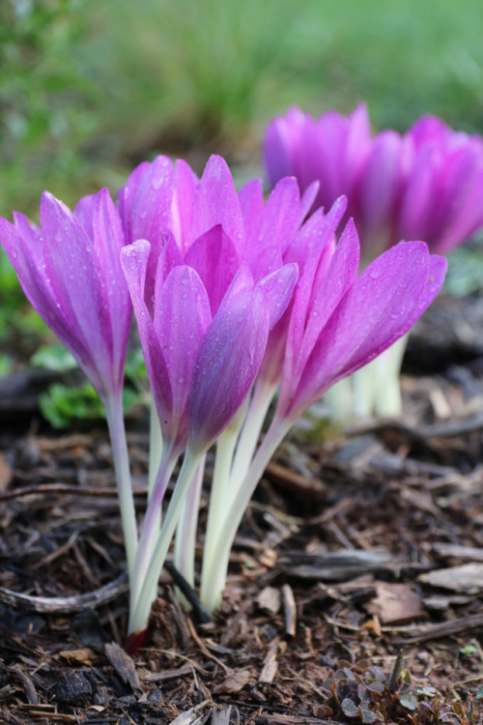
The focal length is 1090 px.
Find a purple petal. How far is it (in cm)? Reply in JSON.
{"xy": [111, 278], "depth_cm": 36.4}
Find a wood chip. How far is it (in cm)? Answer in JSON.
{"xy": [395, 603], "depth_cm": 44.2}
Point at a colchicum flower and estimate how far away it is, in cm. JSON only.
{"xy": [298, 338], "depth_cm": 36.2}
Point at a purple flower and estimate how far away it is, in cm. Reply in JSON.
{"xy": [203, 343], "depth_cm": 33.6}
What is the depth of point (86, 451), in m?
0.561
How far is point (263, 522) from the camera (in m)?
0.501
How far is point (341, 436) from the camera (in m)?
0.594
